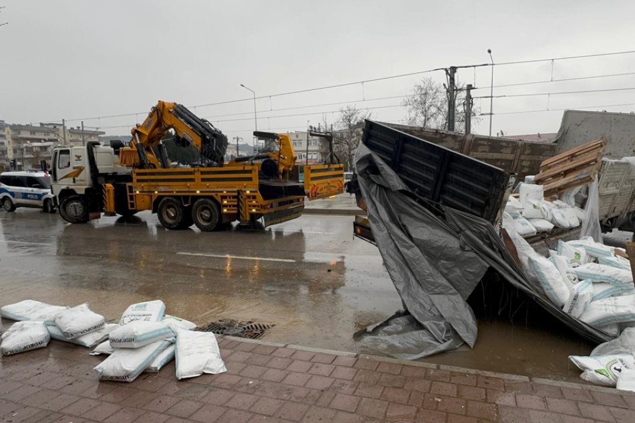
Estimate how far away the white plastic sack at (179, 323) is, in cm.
425.8
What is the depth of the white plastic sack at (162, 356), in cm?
359.6
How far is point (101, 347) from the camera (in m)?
3.873
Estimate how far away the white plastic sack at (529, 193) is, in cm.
600.4
